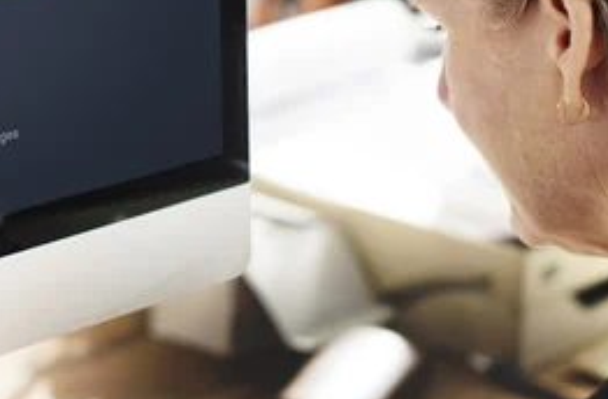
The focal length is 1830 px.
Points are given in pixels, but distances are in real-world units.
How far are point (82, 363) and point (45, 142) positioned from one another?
13.9 inches

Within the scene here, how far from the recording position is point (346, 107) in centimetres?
183

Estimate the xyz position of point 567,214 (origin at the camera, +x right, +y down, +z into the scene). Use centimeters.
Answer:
(17, 1, 117)

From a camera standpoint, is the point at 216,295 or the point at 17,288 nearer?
the point at 17,288

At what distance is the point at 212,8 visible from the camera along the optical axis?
136 centimetres

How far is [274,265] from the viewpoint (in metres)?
1.63

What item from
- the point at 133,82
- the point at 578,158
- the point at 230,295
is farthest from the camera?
the point at 230,295

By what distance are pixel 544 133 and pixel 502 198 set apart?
0.57 meters

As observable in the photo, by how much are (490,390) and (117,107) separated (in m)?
0.46

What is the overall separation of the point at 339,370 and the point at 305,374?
0.10 feet

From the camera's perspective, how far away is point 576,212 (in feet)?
3.81

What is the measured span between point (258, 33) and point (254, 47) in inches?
0.9

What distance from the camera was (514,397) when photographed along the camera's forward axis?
158 cm

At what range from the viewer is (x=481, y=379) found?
1.60m

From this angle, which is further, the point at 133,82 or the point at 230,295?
the point at 230,295

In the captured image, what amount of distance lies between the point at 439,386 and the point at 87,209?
398mm

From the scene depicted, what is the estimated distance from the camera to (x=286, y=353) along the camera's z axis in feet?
5.28

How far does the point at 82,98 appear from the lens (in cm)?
130

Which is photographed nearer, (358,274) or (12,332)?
(12,332)

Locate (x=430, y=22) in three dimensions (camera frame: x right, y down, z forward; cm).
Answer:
(8, -12, 119)

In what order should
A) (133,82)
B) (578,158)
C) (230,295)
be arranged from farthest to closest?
(230,295), (133,82), (578,158)

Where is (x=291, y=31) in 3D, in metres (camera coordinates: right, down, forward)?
(-0.01, -0.17, 1.84)

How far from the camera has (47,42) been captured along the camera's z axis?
4.16 feet
